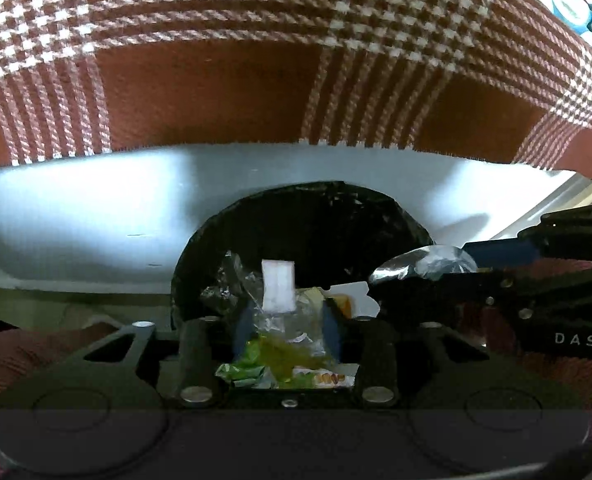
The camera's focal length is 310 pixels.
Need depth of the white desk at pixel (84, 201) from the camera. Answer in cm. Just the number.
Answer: 30
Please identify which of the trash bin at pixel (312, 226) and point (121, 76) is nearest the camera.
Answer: point (121, 76)
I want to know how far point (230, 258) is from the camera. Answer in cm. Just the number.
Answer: 35
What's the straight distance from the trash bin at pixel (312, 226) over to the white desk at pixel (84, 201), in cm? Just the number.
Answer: 28
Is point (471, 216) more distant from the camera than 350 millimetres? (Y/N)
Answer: Y
